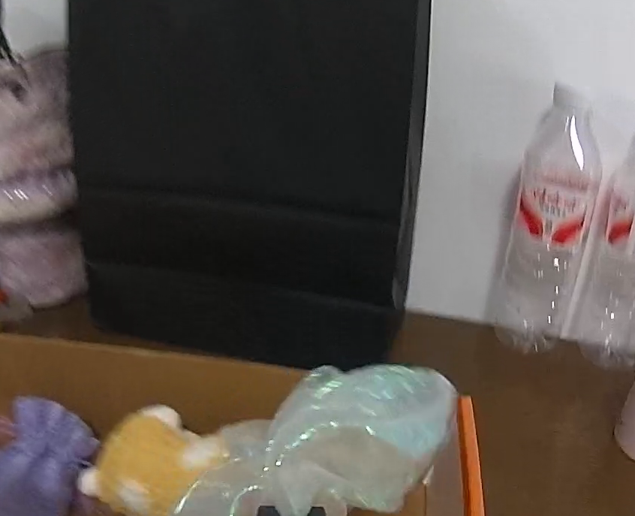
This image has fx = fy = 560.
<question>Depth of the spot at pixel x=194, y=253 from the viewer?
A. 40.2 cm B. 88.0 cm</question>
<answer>A</answer>
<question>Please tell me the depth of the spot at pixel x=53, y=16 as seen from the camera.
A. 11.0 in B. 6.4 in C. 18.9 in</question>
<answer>C</answer>
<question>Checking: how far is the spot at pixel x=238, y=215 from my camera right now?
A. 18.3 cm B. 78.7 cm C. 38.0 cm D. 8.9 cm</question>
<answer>C</answer>
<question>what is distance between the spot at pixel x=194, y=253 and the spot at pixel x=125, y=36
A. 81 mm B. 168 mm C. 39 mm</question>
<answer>B</answer>
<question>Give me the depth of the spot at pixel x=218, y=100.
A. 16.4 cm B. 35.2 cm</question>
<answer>B</answer>
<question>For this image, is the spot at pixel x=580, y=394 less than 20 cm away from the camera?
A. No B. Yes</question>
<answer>A</answer>
